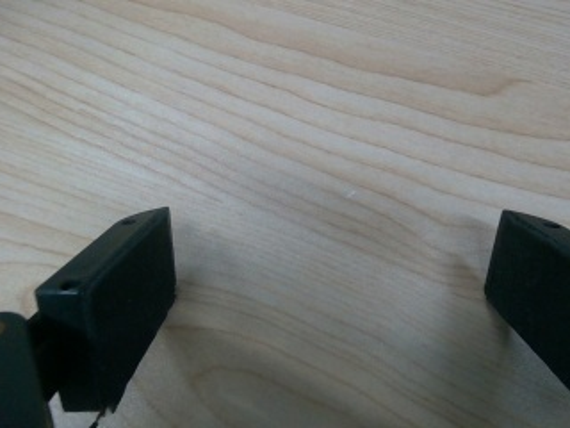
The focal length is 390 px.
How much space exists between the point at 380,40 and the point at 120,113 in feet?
0.32

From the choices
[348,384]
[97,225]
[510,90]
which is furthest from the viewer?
[510,90]

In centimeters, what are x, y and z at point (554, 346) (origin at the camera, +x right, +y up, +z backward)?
(5.0, -2.4, -7.0)

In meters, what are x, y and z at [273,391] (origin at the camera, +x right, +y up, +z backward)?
(-0.003, -0.042, -0.090)

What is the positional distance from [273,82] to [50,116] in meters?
0.08

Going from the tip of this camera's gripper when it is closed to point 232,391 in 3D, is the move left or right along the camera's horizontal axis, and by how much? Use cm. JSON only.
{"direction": "left", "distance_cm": 2.3}

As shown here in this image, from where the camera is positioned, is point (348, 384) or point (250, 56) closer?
point (348, 384)

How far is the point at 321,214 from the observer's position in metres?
0.11

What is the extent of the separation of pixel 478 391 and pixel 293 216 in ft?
0.21

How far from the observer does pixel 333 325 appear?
0.10m

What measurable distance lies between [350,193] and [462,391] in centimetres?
5.8

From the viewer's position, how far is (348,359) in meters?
0.09

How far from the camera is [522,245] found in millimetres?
78

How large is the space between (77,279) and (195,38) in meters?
0.12

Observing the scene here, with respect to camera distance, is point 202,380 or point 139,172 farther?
point 139,172

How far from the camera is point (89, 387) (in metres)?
0.06

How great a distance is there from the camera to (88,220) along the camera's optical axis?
0.368ft

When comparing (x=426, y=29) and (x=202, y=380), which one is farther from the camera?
(x=426, y=29)

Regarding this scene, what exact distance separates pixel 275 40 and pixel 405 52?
0.05 meters

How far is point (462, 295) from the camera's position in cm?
10.0

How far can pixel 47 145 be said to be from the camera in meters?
0.12

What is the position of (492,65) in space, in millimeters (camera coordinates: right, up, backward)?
(75, 54, -138)

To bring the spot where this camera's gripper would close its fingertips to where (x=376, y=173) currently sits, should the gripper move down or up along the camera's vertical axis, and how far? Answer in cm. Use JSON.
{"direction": "up", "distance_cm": 2.1}

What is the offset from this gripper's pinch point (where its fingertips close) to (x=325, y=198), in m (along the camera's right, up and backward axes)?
(0.001, 0.013, -0.001)

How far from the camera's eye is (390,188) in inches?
4.53

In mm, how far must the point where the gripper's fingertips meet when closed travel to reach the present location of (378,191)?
23

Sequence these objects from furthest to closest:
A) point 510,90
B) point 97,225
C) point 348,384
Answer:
point 510,90
point 97,225
point 348,384
